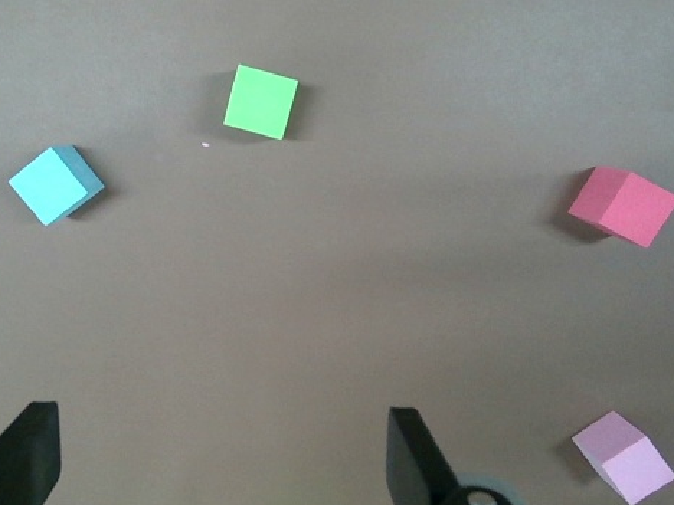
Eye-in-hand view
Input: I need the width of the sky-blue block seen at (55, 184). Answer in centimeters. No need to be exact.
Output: 8 centimeters
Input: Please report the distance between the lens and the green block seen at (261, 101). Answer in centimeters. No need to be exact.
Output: 55 centimeters
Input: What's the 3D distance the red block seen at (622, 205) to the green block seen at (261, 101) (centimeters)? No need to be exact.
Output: 38 centimeters
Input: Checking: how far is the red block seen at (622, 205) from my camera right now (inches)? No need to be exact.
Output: 22 inches
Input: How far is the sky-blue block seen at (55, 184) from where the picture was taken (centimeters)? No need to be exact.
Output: 56 centimeters
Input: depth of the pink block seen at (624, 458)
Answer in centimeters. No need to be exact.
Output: 61 centimeters
